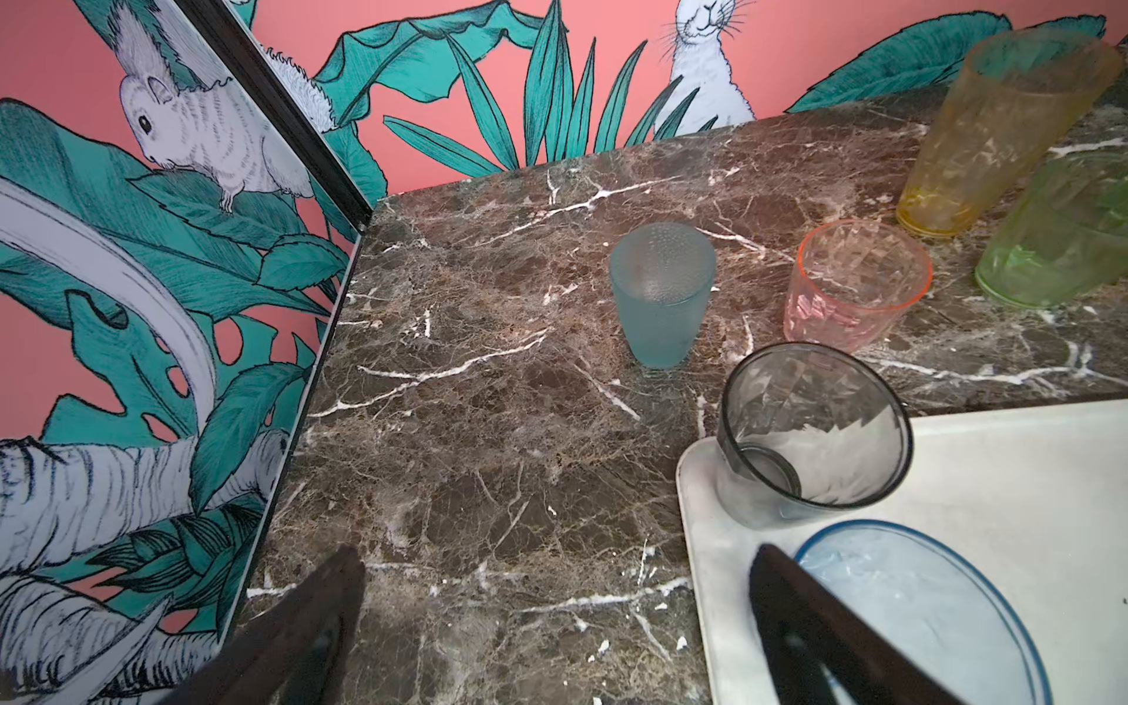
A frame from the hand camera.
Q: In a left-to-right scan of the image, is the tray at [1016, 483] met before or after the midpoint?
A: After.
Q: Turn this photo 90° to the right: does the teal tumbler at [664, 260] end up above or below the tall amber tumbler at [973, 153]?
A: Above.
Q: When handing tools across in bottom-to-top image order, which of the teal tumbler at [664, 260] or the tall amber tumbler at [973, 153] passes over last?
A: The tall amber tumbler.
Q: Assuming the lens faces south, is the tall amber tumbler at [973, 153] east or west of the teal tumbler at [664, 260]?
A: West.
